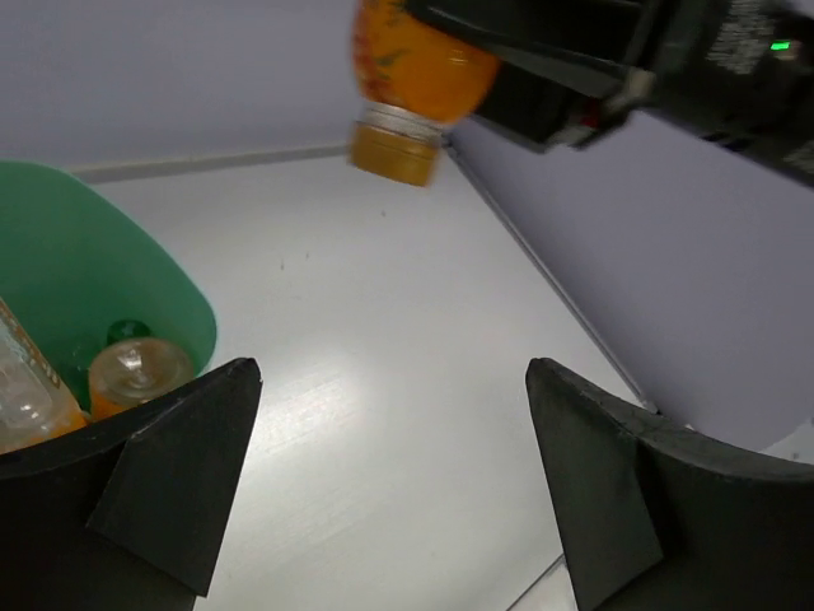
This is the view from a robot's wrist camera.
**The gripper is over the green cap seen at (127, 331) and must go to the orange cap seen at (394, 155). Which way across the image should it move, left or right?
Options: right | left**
right

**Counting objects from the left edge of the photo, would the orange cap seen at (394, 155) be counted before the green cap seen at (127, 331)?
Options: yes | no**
no

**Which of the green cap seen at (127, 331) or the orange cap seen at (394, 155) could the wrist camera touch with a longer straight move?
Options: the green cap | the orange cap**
the green cap

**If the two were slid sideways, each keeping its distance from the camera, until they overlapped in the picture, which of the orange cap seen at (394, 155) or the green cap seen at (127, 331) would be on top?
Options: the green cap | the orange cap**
the orange cap

